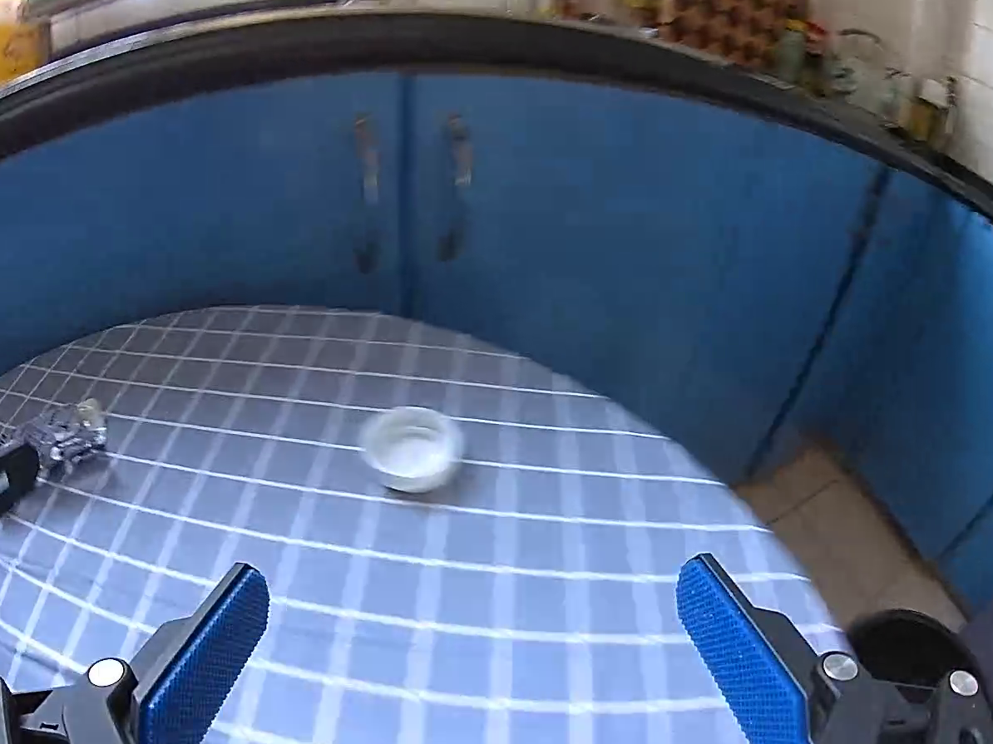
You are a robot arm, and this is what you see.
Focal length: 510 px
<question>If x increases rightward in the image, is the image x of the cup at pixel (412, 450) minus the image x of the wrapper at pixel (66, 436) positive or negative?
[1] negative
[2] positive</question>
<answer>2</answer>
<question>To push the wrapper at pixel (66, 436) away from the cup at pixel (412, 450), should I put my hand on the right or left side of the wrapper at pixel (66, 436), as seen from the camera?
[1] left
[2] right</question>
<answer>2</answer>
